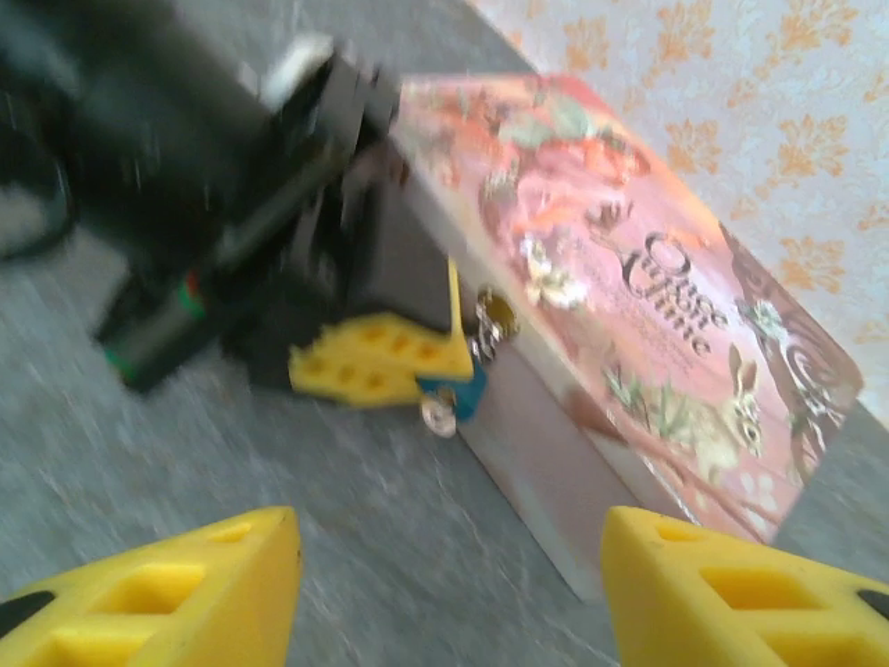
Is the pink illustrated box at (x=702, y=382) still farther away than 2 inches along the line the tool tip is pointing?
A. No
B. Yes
B
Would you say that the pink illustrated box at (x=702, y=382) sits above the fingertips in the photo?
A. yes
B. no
A
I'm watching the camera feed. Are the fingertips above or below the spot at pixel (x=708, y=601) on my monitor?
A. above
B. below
A
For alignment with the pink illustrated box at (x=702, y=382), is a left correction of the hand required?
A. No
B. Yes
A
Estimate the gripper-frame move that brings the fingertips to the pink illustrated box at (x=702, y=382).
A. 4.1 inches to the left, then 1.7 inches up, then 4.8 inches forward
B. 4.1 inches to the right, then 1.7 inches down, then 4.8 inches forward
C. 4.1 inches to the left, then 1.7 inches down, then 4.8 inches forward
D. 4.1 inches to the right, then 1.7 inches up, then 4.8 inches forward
B
